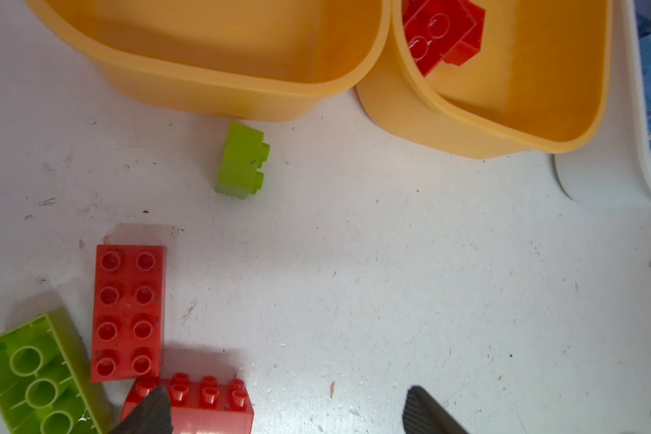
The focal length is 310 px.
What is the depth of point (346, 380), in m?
0.21
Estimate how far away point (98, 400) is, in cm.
15.9
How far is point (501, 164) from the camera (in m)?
0.26
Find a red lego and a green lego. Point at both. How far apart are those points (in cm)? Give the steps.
Red lego: at (129, 281), depth ≈ 15.8 cm
Green lego: at (244, 154), depth ≈ 16.5 cm
Difference in the image plane ≈ 8.6 cm
Depth difference = 16.5 − 15.8 = 0.7 cm
Distance = √(difference in the image plane² + depth difference²) = √(8.6² + 0.7²) = 8.6 cm
